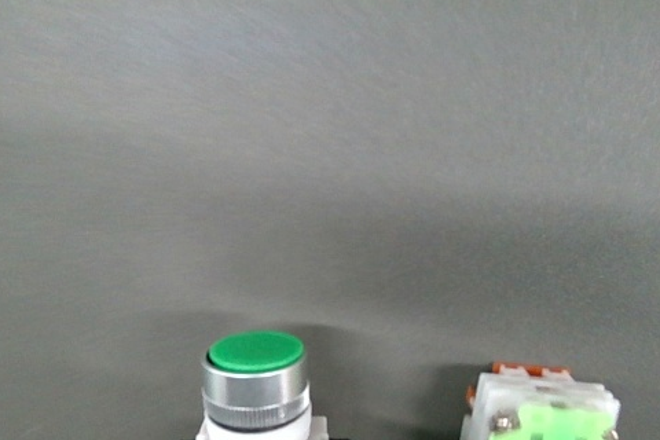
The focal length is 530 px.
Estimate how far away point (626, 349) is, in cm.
16.2
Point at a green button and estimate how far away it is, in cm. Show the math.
Position in the image: (261, 351)
Edges: (209, 356), (303, 347)
Size in pixels = √((303 − 209)² + (356 − 347)²) = 94 px
Physical size ≈ 2.4 cm
Depth = focal length × physical size / size in pixels = 530 × 2.4 / 94 = 13.5 cm
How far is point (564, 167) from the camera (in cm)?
14.8
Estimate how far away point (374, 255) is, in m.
0.16
